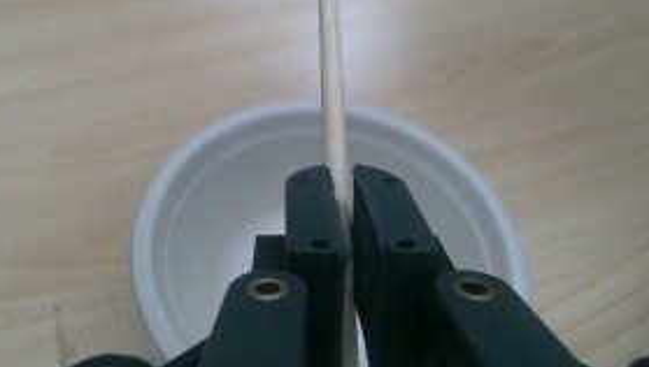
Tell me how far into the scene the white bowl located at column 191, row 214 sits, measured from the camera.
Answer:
Relative to the camera, the white bowl located at column 191, row 214 sits at a depth of 0.181 m.
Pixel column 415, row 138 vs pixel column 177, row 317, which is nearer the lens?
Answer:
Between pixel column 177, row 317 and pixel column 415, row 138, the nearer to the camera turns out to be pixel column 177, row 317.
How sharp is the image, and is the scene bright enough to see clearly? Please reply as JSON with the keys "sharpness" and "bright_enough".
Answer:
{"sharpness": "slightly soft", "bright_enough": true}
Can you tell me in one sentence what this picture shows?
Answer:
A dark gripper holds a thin, pale wooden-looking stick between its two jaws above a white bowl on a light wood-grain surface.
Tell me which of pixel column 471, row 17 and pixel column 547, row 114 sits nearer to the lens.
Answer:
The nearer to the camera, of pixel column 471, row 17 and pixel column 547, row 114, is pixel column 547, row 114.
